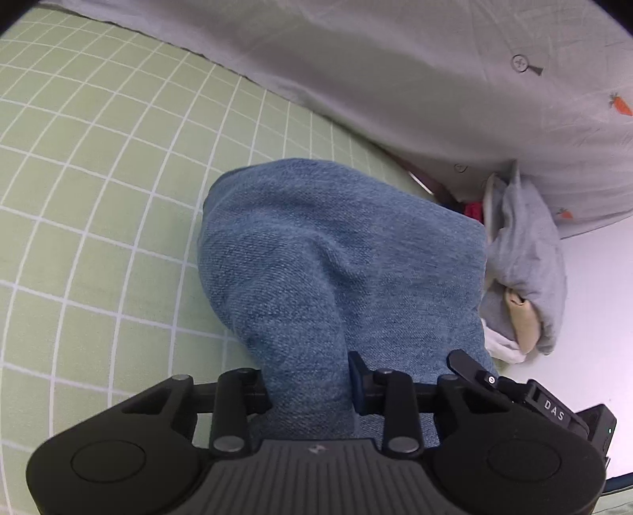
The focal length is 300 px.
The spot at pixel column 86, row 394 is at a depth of 126 millimetres.
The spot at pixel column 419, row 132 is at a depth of 404 millimetres.
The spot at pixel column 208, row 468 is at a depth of 51 millimetres.
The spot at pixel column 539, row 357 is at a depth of 569 millimetres.
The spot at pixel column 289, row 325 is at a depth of 113 millimetres.
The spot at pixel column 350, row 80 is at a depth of 318 millimetres.
